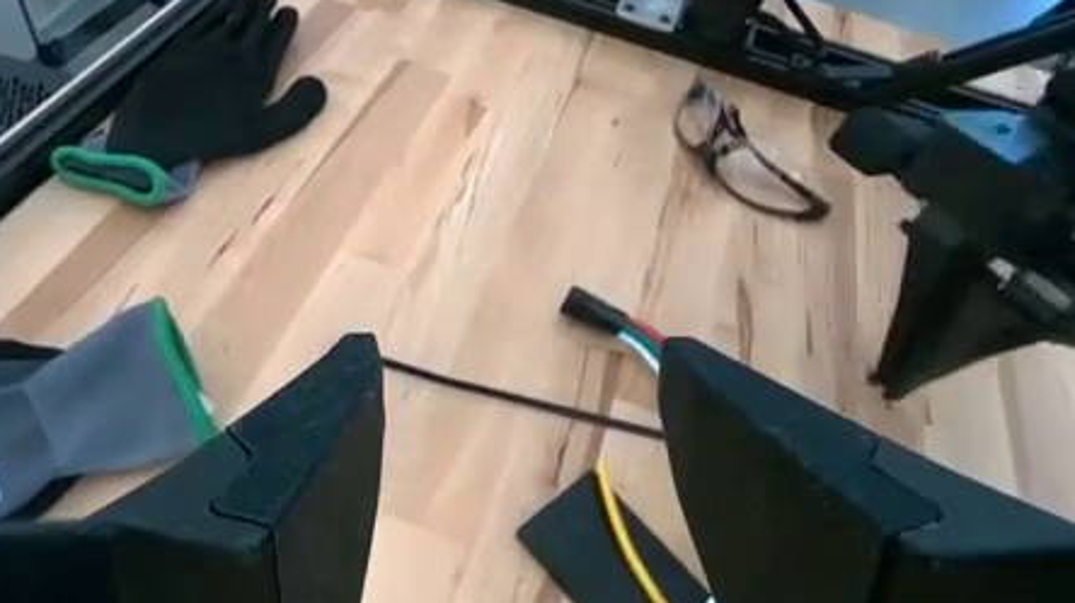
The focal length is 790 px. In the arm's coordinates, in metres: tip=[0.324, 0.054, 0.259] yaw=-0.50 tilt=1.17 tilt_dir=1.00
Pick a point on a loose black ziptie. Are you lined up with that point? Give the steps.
Loose black ziptie: at (514, 400)
Where the gripper would land, going straight down: below the image
Gap right in the image ≈ 0.058 m
Gap up in the image ≈ 0.175 m
Image right, in the arm's axes = (cos(yaw), sin(yaw)) = (cos(-0.50), sin(-0.50)) = (0.878, -0.479)
Image up, in the arm's axes = (-sin(yaw), cos(yaw)) = (0.479, 0.878)
Move = gap right × image right + gap up × image up = 0.058 × (0.878, -0.479) + 0.175 × (0.479, 0.878) = (0.135, 0.126) m
Target = tip + move = (0.324, 0.054) + (0.135, 0.126) = (0.459, 0.180) m
Distance to move = √(0.135² + 0.126²) = 0.185 m
Lined up (within 0.02 m)? 0.185 ≥ 0.02, so no
